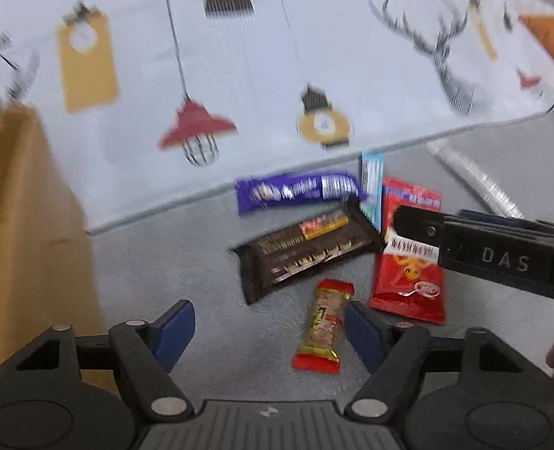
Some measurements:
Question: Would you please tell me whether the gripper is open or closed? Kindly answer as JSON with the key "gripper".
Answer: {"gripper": "open"}

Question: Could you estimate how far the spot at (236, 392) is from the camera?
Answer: It's 20.3 cm away.

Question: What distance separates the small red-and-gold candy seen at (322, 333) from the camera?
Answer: It's about 22.1 cm away.

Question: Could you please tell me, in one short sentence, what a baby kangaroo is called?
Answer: A baby kangaroo is called a joey.

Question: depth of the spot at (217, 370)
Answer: Somewhere near 21.2 cm.

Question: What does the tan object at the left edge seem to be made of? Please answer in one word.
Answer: Cardboard

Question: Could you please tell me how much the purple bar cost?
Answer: I'm sorry, but I can't tell the price of the purple bar from a photo.

